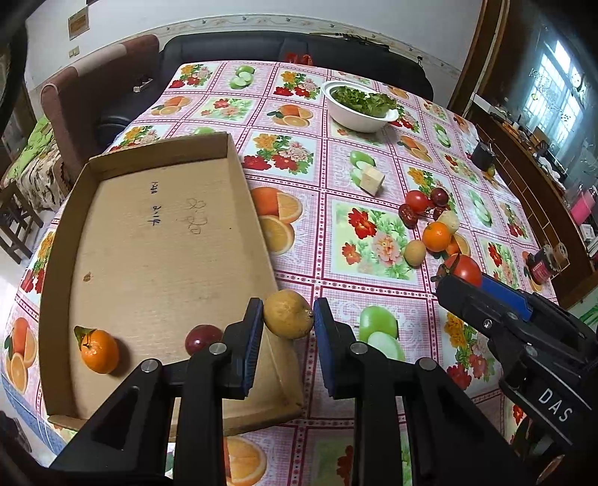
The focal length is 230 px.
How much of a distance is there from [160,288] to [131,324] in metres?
0.042

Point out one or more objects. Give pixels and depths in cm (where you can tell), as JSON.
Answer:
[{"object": "mandarin", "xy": [99, 350]}, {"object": "cardboard tray", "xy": [150, 239], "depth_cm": 19.7}, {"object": "yellow-brown fruit", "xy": [288, 314], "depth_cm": 10.7}]

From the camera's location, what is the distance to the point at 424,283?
0.215 m

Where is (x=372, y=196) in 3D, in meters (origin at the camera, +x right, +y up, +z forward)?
(0.108, 0.062, 0.277)

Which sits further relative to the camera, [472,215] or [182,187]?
[472,215]

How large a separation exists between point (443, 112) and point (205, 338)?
745mm

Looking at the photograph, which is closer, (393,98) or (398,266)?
(398,266)

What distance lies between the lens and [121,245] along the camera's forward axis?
18.9 cm

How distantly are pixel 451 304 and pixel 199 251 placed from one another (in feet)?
0.652

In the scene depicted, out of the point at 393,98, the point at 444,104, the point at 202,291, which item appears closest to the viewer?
the point at 202,291

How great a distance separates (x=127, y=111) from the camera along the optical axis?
34.13 inches

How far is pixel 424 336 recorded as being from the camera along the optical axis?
181 millimetres

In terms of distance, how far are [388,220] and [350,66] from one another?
4.446ft

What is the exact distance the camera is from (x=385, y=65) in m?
1.026

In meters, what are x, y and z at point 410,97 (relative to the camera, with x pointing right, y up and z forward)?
(0.328, 0.393, 0.453)

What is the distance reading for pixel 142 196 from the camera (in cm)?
22.7

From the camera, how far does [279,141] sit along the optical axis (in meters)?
0.319

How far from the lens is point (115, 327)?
14.5 cm
